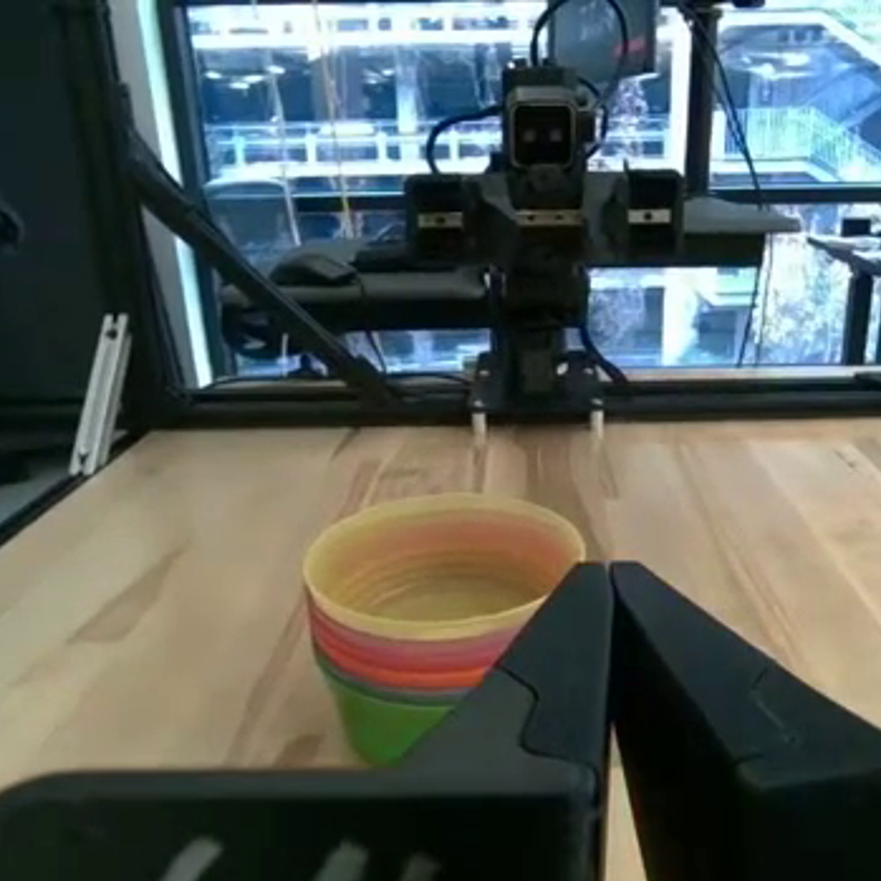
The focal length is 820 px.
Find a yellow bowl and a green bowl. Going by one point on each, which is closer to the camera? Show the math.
Yellow bowl: pixel (435, 569), depth ≈ 37.8 cm
Green bowl: pixel (384, 723), depth ≈ 31.2 cm
Comparison: 31.2 < 37.8
Closer to the camera: green bowl
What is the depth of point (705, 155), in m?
1.486
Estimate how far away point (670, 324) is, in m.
3.299
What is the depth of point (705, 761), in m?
0.063
